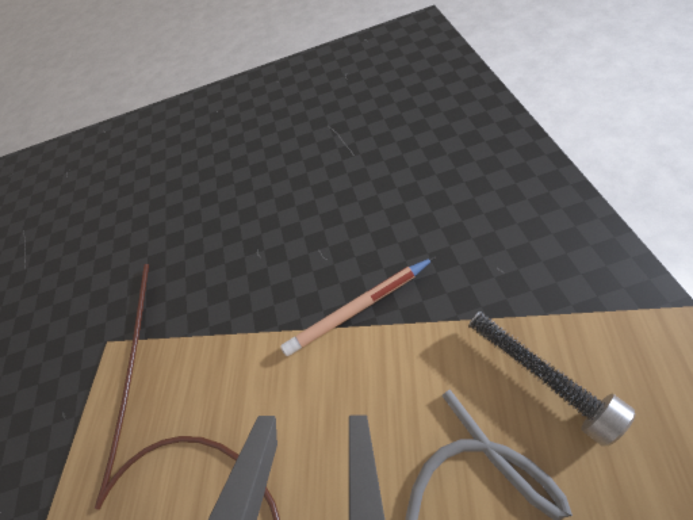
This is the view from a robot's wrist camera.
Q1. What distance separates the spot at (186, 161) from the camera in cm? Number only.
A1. 34.7

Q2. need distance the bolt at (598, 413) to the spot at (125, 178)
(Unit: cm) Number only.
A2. 40.4

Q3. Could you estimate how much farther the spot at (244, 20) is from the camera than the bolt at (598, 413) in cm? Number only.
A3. 175.9

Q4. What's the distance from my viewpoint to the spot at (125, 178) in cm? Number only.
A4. 35.2

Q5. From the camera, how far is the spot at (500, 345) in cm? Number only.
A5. 19.7

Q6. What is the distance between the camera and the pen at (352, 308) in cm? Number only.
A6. 22.9

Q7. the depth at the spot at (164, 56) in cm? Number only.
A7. 190.1

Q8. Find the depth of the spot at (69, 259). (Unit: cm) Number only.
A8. 31.2

